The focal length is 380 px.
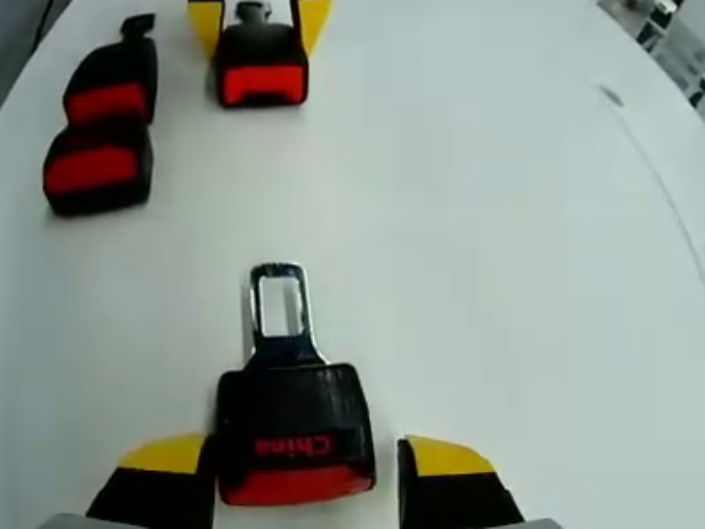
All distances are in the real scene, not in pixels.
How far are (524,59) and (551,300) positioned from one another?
280 mm

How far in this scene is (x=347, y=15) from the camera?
0.920ft

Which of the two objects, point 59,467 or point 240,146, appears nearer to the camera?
point 59,467

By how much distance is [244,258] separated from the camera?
0.516ft

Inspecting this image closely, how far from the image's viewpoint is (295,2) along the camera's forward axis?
0.19 metres

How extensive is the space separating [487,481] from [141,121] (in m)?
0.20

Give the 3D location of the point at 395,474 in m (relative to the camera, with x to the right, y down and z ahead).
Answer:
(0.019, 0.082, 0.132)

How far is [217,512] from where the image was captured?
0.11 metres

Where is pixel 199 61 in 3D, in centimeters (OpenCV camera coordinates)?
(-9.9, -13.9, 21.3)

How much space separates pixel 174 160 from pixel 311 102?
0.09m

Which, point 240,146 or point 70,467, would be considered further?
point 240,146

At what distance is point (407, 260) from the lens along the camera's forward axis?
17.6 cm

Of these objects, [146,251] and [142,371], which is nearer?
[142,371]

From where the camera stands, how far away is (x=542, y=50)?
358 mm

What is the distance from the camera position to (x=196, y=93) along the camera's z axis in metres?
0.20

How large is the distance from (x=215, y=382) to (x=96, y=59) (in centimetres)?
19.5

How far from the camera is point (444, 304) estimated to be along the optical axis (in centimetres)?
17.1

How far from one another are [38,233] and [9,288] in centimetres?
3.2

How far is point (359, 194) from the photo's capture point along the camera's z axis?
0.19m

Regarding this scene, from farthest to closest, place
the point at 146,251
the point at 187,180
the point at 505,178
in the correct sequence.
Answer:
1. the point at 505,178
2. the point at 187,180
3. the point at 146,251

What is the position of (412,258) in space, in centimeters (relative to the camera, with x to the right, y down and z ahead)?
(2.9, -0.3, 17.7)

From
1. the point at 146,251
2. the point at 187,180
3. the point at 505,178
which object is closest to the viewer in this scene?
the point at 146,251

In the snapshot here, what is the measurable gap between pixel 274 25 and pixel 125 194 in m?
0.15
